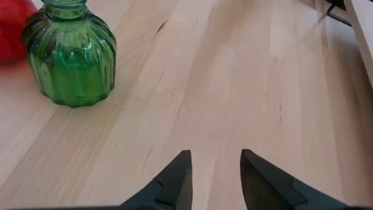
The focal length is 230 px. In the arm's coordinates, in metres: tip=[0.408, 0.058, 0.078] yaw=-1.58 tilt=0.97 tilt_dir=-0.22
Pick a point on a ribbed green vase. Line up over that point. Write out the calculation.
Ribbed green vase: pixel (70, 58)
Going straight down, the gripper lands at: (175, 204)
Gap right in the picture ≈ -0.090 m
Gap up in the picture ≈ 0.079 m
Picture right, in the arm's axes = (cos(yaw), sin(yaw)) = (cos(-1.58), sin(-1.58)) = (-0.009, -1.000)
Picture up, in the arm's axes = (-sin(yaw), cos(yaw)) = (1.000, -0.009)
Move = gap right * picture right + gap up * picture up = -0.090 * (-0.009, -1.000) + 0.079 * (1.000, -0.009) = (0.080, 0.089) m
Goal = tip + move = (0.408, 0.058) + (0.080, 0.089) = (0.488, 0.147) m
Distance to move = sqrt(0.080^2 + 0.089^2) = 0.120 m
Already lined up (within 0.02 m)? 0.120 >= 0.02, so no
